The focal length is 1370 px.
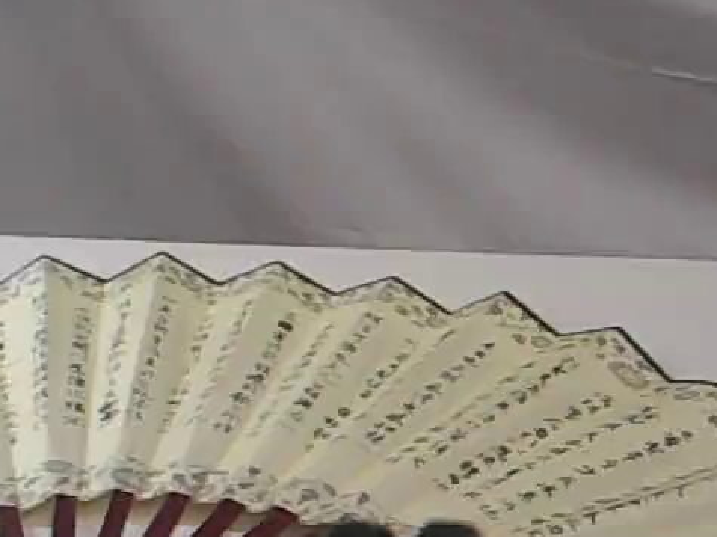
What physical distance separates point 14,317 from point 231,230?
940mm

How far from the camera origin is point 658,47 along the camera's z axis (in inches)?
58.44

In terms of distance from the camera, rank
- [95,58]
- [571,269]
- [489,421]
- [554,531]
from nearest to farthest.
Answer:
[554,531] → [489,421] → [571,269] → [95,58]

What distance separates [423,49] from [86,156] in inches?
14.99

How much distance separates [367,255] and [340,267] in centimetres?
2.0

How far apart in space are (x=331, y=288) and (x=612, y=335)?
13.6cm

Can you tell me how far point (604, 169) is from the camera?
60.75 inches

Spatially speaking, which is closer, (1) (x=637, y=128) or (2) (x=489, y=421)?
(2) (x=489, y=421)

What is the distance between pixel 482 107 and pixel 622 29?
171mm

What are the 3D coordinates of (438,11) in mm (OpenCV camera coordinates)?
(85, -272, 1458)

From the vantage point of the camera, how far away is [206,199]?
5.016ft

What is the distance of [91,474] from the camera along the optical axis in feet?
1.64

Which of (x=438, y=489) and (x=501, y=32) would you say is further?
(x=501, y=32)

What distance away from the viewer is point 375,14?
4.778 feet

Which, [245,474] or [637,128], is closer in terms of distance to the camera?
[245,474]

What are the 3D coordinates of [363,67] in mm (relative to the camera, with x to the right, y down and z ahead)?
(5, -216, 1478)

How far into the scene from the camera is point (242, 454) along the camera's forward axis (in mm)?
512

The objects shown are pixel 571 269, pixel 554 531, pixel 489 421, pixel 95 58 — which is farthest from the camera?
pixel 95 58

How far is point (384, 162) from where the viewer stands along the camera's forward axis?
5.001 feet

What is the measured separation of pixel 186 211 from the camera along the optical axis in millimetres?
1532

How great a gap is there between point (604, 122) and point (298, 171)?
0.34m

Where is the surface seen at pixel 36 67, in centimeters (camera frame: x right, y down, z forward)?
(-33.5, -21.0, 145.3)

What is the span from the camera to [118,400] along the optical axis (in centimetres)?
54.8
